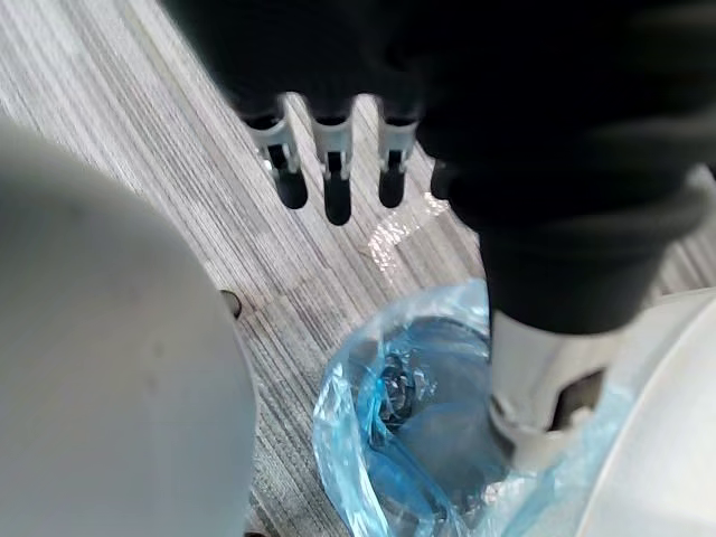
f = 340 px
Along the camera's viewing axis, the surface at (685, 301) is 0.534m out.
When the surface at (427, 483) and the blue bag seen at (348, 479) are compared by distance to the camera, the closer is the blue bag seen at (348, 479).
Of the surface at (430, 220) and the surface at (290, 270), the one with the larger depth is the surface at (430, 220).
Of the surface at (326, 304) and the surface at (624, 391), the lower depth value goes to the surface at (624, 391).
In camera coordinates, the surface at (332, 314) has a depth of 0.598m.
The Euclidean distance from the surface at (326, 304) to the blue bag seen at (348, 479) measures 0.344m.
